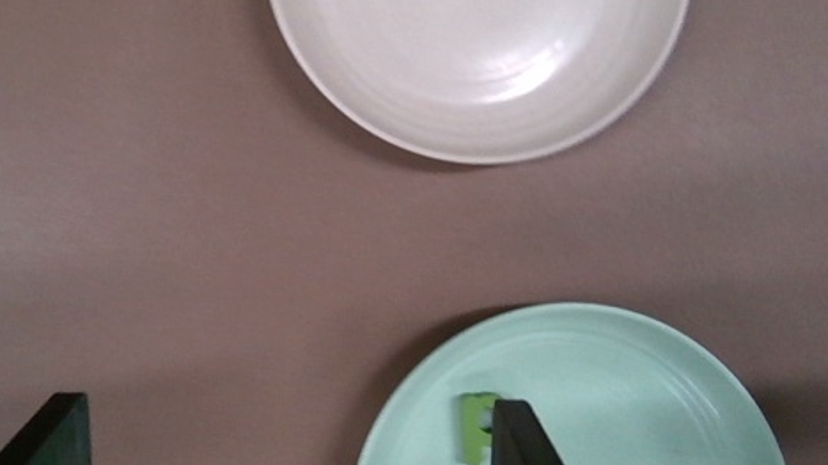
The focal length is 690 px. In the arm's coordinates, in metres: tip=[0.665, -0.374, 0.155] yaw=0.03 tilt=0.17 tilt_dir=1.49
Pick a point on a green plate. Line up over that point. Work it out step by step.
Green plate: pixel (642, 414)
Spot straight below the gripper: (308, 330)
Offset right in the image: about 0.158 m
Offset up in the image: about -0.042 m
Image right, in the arm's axes = (cos(yaw), sin(yaw)) = (cos(0.03), sin(0.03)) = (1.000, 0.030)
Image up, in the arm's axes = (-sin(yaw), cos(yaw)) = (-0.030, 1.000)
Move = offset right * image right + offset up * image up = 0.158 * (1.000, 0.030) + (-0.042) * (-0.030, 1.000) = (0.159, -0.037) m
Target = tip + move = (0.665, -0.374) + (0.159, -0.037) = (0.824, -0.411) m
Distance to move = sqrt(0.159^2 + (-0.037)^2) = 0.163 m
Lined up already (within 0.02 m)? 0.163 >= 0.02, so no
